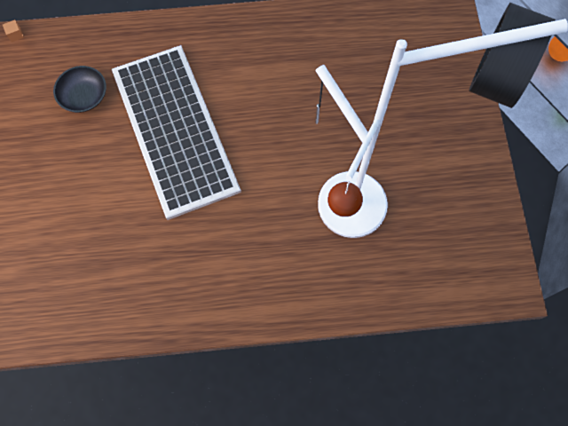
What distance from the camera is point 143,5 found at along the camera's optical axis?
87.48 inches

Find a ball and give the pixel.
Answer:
(344, 200)

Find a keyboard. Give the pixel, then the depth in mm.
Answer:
(175, 132), 1079 mm

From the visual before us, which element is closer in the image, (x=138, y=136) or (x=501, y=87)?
(x=501, y=87)

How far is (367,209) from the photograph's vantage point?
1.035m

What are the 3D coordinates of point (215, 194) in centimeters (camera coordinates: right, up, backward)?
(-11.3, 3.0, -104.3)

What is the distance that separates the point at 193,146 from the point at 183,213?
0.384 feet

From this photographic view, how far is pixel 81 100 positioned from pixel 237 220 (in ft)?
1.166

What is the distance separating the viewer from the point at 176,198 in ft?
3.414

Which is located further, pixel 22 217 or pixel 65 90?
pixel 65 90

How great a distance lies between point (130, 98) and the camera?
1.097 m

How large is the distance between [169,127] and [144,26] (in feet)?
0.735

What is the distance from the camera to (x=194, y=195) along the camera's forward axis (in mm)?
1039

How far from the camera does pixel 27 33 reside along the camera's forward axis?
1.159 meters

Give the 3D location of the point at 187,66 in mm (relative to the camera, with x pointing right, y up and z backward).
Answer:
(-171, 260, -1121)

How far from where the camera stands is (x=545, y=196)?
1.992 metres

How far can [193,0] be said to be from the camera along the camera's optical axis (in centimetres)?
222.9

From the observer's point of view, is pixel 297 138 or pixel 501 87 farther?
pixel 297 138

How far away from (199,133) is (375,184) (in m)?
0.311
